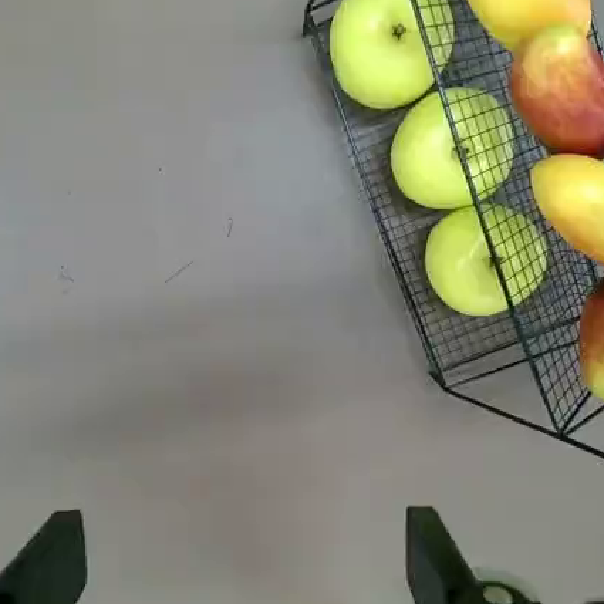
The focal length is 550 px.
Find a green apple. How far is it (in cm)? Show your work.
Pixel: (428, 171)
Edges: (392, 147), (512, 147)
Apparent size = 512 - 392 = 120 px
Actual size ≈ 10.5 cm
Distance from the camera = focal length · actual size / apparent size = 550 · 10.5 / 120 = 48.1 cm
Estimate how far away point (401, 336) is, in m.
0.612
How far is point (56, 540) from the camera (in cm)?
12.2
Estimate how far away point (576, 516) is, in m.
0.645
